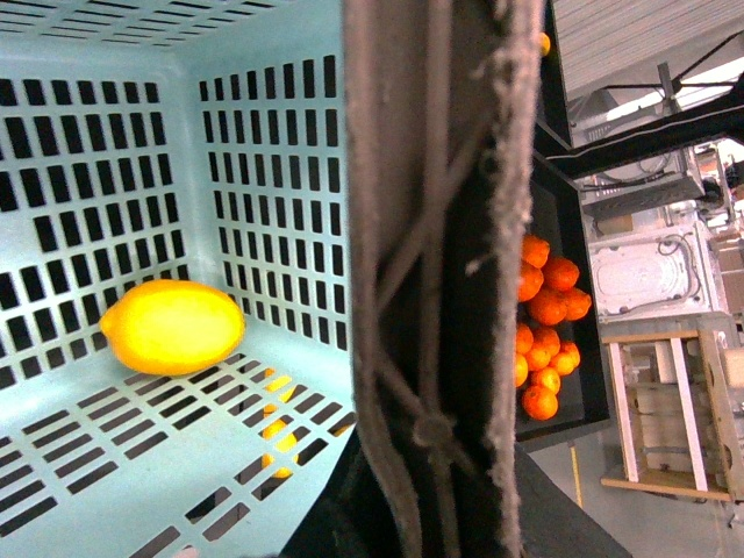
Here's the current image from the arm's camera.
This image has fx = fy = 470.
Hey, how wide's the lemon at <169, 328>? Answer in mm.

About 60 millimetres.

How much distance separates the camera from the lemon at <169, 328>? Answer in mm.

About 287 millimetres.

